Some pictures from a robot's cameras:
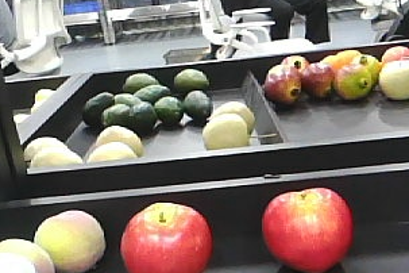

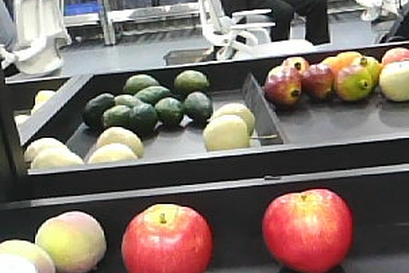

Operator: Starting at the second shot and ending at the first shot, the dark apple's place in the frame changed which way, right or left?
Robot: right
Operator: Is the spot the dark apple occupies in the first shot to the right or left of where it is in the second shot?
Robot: right
